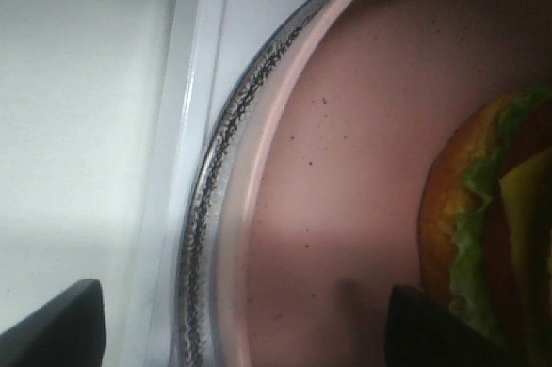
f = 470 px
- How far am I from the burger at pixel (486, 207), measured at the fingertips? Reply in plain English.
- Measured at the fingertips, my distance to the burger at pixel (486, 207) is 8.2 cm.
